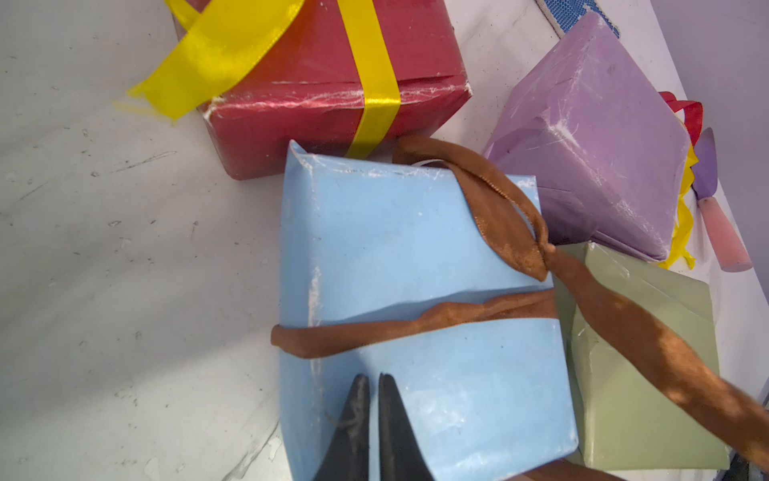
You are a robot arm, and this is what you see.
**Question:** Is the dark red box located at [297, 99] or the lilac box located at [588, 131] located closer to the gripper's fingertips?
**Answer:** dark red box

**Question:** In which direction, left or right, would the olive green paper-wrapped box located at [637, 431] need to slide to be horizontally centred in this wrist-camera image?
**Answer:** left

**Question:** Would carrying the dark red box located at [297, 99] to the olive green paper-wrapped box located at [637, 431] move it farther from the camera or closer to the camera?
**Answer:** farther

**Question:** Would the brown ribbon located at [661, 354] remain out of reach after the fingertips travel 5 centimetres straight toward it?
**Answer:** yes

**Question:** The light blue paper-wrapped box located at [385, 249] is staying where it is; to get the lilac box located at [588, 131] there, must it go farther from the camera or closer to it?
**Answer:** closer

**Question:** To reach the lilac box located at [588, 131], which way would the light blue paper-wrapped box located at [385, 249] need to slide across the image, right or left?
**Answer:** right

